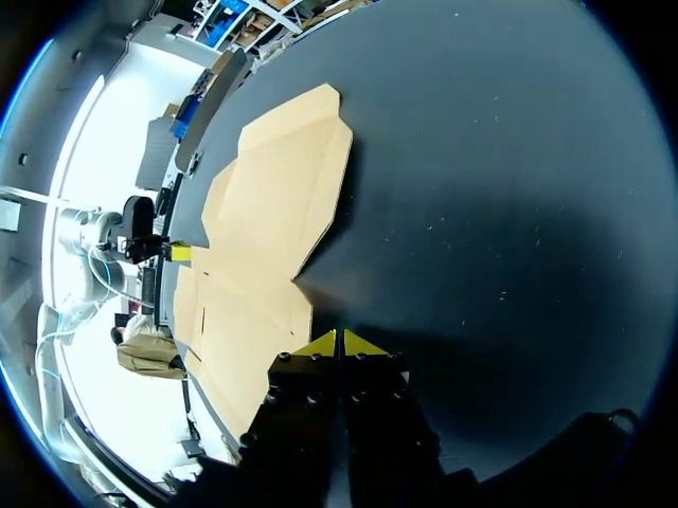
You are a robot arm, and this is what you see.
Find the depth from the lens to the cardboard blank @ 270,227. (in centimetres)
18.5 centimetres.

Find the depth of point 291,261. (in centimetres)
15.9 centimetres.

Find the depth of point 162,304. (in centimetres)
102.1 centimetres.

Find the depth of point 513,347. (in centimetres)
6.9 centimetres.

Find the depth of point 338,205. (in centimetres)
14.2 centimetres.

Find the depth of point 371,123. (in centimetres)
13.7 centimetres.

